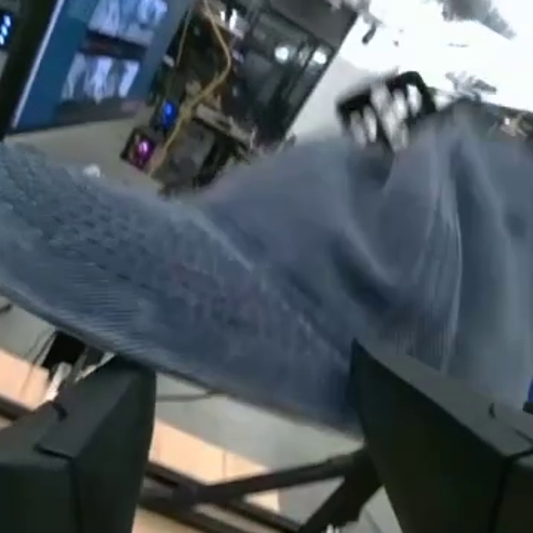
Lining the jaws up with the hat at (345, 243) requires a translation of 27 millimetres to the right and 19 millimetres up.
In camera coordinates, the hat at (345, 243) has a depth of 128 millimetres.
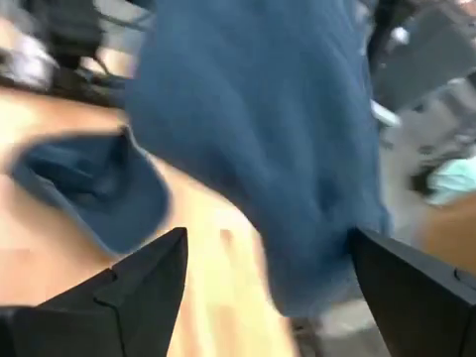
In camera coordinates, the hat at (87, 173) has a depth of 471 millimetres.
